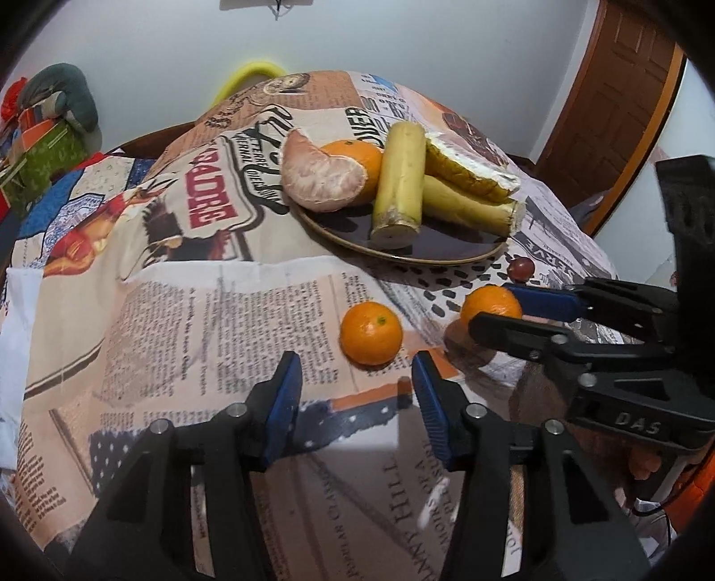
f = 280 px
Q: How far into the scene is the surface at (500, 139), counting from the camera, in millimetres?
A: about 1664mm
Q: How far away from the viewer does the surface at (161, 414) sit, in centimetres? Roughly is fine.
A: about 10cm
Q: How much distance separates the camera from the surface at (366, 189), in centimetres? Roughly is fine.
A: about 20cm
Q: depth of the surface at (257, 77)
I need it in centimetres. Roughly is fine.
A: about 94cm
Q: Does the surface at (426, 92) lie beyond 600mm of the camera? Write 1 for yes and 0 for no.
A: 1
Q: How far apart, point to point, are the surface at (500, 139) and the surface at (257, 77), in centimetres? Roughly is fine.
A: about 172cm
